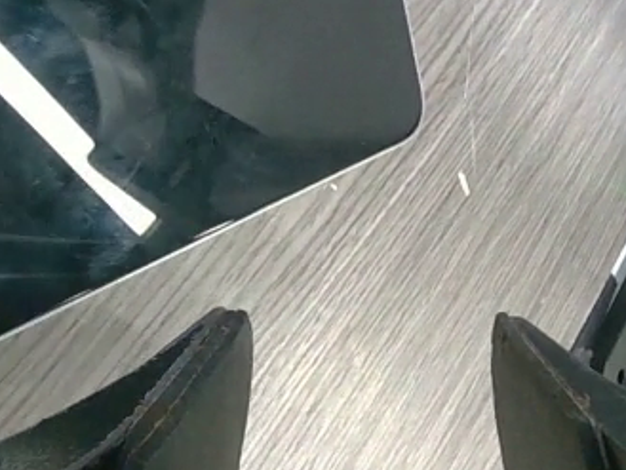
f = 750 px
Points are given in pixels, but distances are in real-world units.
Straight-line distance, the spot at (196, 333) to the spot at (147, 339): 0.05 m.
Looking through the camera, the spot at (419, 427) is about 0.23 m away.
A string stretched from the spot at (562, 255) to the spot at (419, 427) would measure 0.09 m.
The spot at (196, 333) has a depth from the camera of 0.13 m.
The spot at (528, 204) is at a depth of 0.26 m.
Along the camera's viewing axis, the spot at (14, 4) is 0.14 m out.
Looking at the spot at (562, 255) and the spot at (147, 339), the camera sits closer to the spot at (147, 339).
